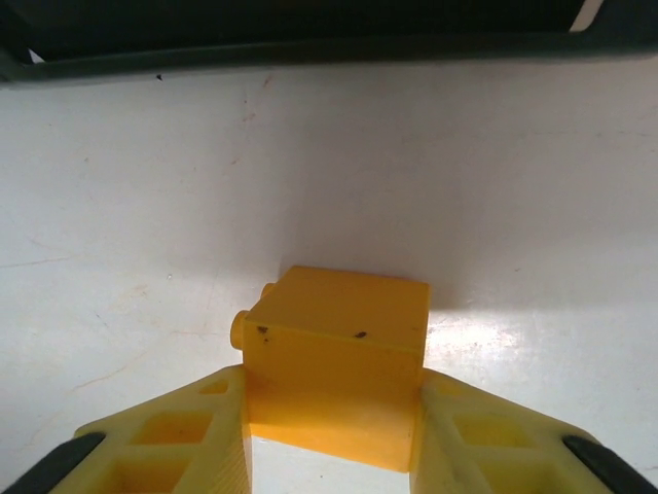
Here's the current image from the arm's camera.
The surface at (131, 378) has a depth from the camera of 13.9cm.
The distance between the camera and the surface at (559, 398) comes out to 11.5cm.
Of the surface at (136, 471) and the surface at (592, 230), the more remote from the camera is the surface at (592, 230).
In camera coordinates, the surface at (350, 244) has a depth of 10.9cm.
As far as I can tell, the surface at (623, 268) is 10.0cm from the camera.
